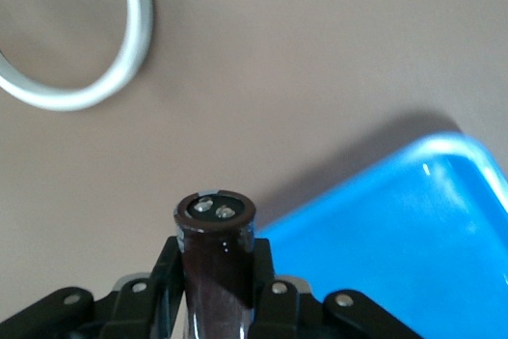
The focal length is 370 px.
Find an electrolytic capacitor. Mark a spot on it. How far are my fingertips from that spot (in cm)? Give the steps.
Where the fingertips would meet: pixel (217, 272), depth ≈ 16.4 cm
Electrolytic capacitor: pixel (213, 218), depth ≈ 13.3 cm
Ahead = object depth - fingertip depth = 13.3 - 16.4 = -3.1 cm
Right of the fingertips ≈ 0.0 cm
Down from the fingertips ≈ -3.1 cm
Total distance = sqrt(ahead^2 + right^2 + down^2) = sqrt((-3.1)^2 + 0.0^2 + (-3.1)^2) = 4.4 cm
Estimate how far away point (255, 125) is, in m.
0.315
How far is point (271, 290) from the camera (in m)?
0.117
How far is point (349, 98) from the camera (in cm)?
29.6
